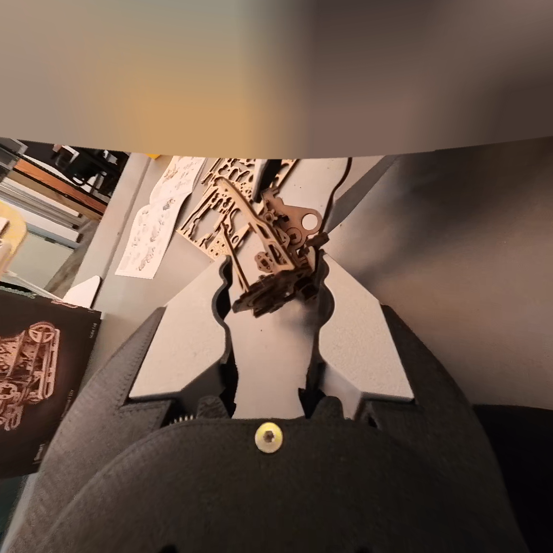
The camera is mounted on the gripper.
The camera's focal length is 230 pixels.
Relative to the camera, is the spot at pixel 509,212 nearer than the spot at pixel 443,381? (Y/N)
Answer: N
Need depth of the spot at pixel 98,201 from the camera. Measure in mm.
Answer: It's about 2073 millimeters away.
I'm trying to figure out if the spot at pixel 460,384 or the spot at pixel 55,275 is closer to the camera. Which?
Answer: The spot at pixel 460,384, by the look of it.
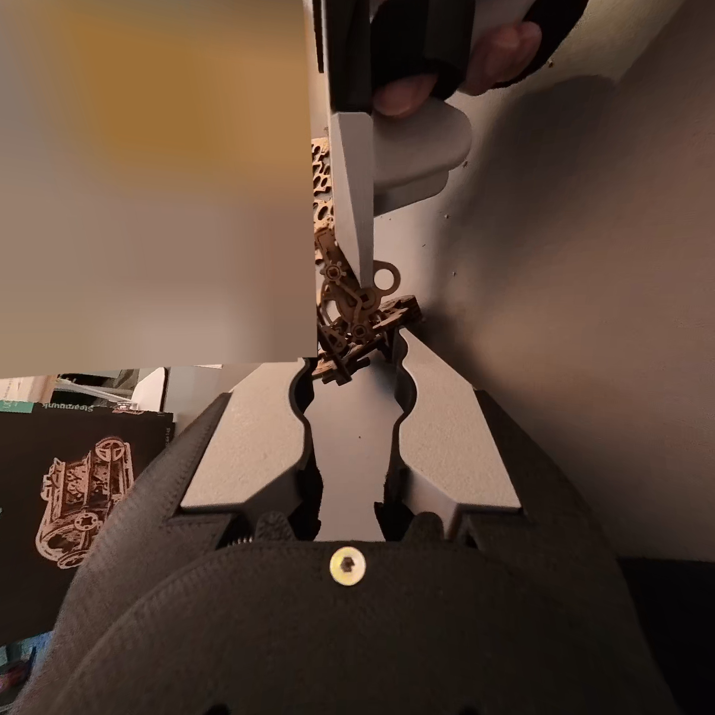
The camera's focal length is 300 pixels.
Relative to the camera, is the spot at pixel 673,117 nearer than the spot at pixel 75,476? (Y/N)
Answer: Y
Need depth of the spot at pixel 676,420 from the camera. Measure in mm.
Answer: It's about 98 millimeters away.
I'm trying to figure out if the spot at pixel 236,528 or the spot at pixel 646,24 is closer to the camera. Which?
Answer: The spot at pixel 236,528, by the look of it.
